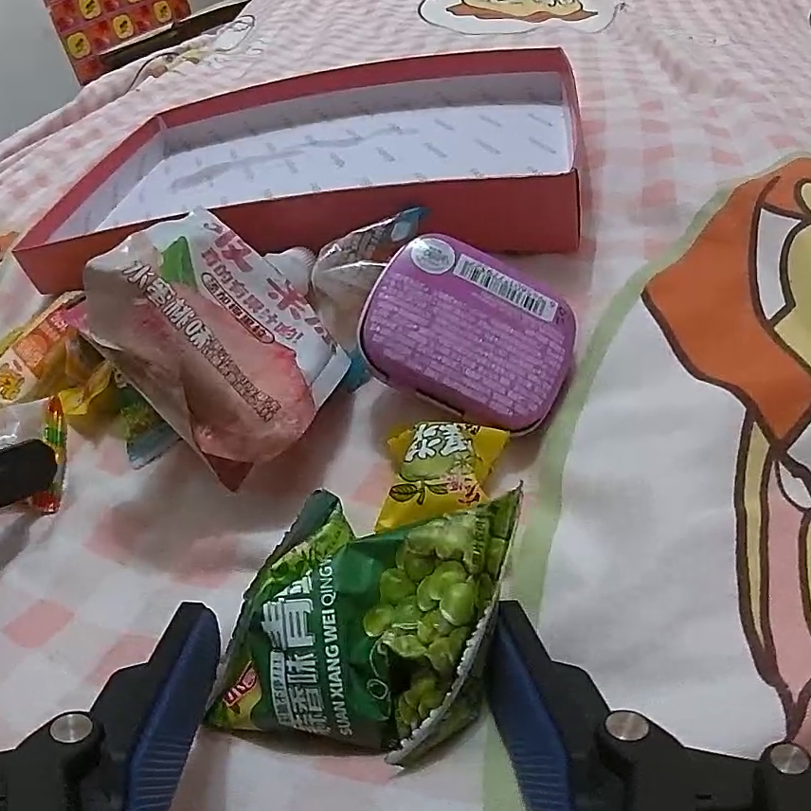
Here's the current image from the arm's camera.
Imagine a barrier running down the left edge of the frame. Which would be nearer to it sideways, the candy packet located at (201, 325) or the green packet located at (359, 641)? Format: JSON
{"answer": "the candy packet"}
Which side should I shove the candy packet located at (201, 325) from, right or left, so it slides out of the frame across the closer side edge? Format: JSON
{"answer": "right"}
